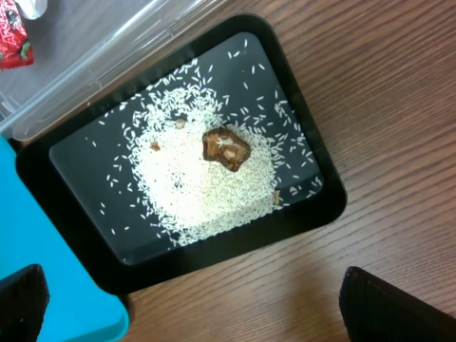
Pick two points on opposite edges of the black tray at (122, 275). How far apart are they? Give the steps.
Physical size ≈ 19.6 cm
Edges: (135, 78), (217, 262)
Size in pixels = √((217 - 135)² + (262 - 78)²) = 201 px
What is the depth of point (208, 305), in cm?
37.4
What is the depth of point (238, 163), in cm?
27.5
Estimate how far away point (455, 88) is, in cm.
24.7
